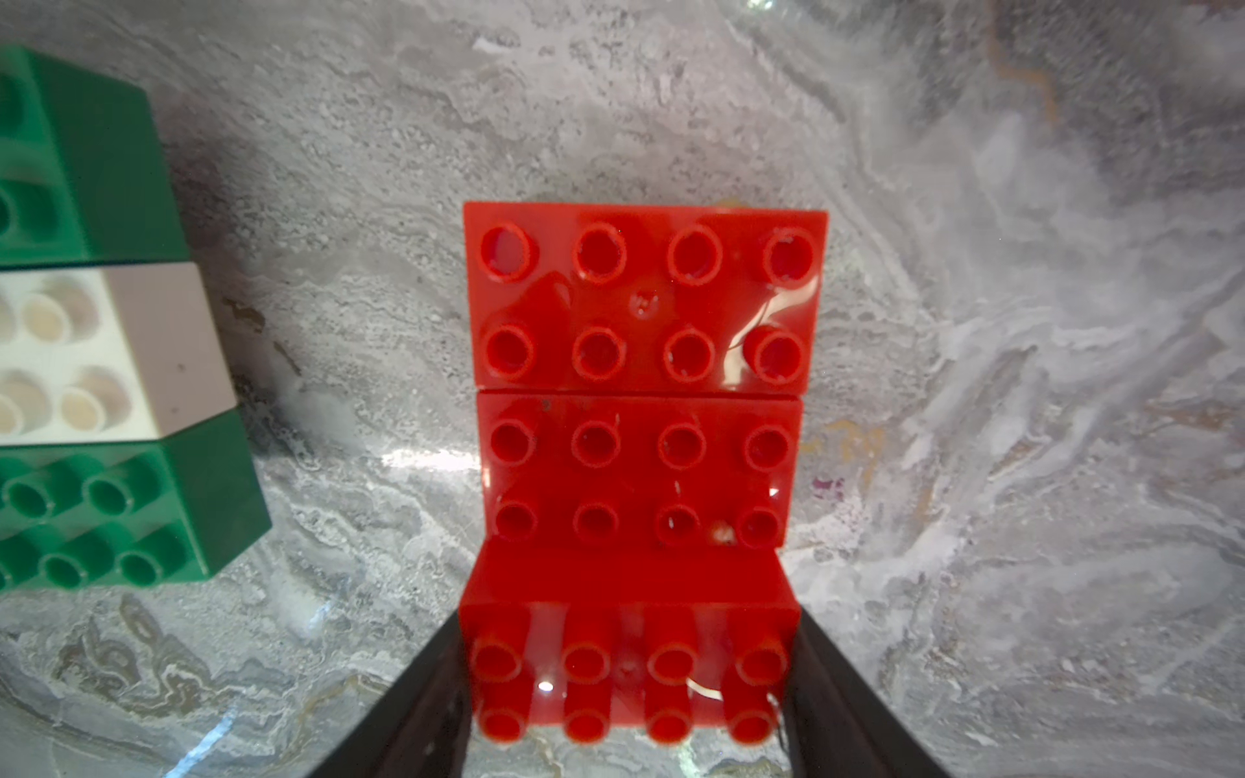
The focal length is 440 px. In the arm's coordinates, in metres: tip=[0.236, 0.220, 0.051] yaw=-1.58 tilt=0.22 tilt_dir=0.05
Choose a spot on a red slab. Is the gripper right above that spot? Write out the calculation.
Red slab: at (607, 638)
Going straight down, the gripper lands at: (626, 630)
Offset right in the image ≈ -0.003 m
Offset up in the image ≈ 0.011 m
Image right, in the arm's axes = (cos(yaw), sin(yaw)) = (cos(-1.58), sin(-1.58)) = (-0.009, -1.000)
Image up, in the arm's axes = (-sin(yaw), cos(yaw)) = (1.000, -0.009)
Move = offset right × image right + offset up × image up = -0.003 × (-0.009, -1.000) + 0.011 × (1.000, -0.009) = (0.011, 0.003) m
Target = tip + move = (0.236, 0.220) + (0.011, 0.003) = (0.247, 0.223) m
Distance to move = √(0.011² + 0.003²) = 0.011 m
Lined up (within 0.02 m)? 0.011 < 0.02, so yes
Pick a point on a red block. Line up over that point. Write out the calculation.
Red block: at (620, 298)
Going straight down, the gripper lands at: (626, 630)
Offset right in the image ≈ -0.002 m
Offset up in the image ≈ 0.067 m
Image right, in the arm's axes = (cos(yaw), sin(yaw)) = (cos(-1.58), sin(-1.58)) = (-0.009, -1.000)
Image up, in the arm's axes = (-sin(yaw), cos(yaw)) = (1.000, -0.009)
Move = offset right × image right + offset up × image up = -0.002 × (-0.009, -1.000) + 0.067 × (1.000, -0.009) = (0.067, 0.001) m
Target = tip + move = (0.236, 0.220) + (0.067, 0.001) = (0.303, 0.221) m
Distance to move = √(0.067² + 0.001²) = 0.067 m
Already lined up (within 0.02 m)? 0.067 ≥ 0.02, so no
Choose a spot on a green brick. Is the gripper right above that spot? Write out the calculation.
Green brick: at (140, 514)
Going straight down, the gripper lands at: (626, 630)
Offset right in the image ≈ -0.102 m
Offset up in the image ≈ 0.024 m
Image right, in the arm's axes = (cos(yaw), sin(yaw)) = (cos(-1.58), sin(-1.58)) = (-0.009, -1.000)
Image up, in the arm's axes = (-sin(yaw), cos(yaw)) = (1.000, -0.009)
Move = offset right × image right + offset up × image up = -0.102 × (-0.009, -1.000) + 0.024 × (1.000, -0.009) = (0.025, 0.102) m
Target = tip + move = (0.236, 0.220) + (0.025, 0.102) = (0.261, 0.322) m
Distance to move = √(0.025² + 0.102²) = 0.105 m
Lined up (within 0.02 m)? 0.105 ≥ 0.02, so no
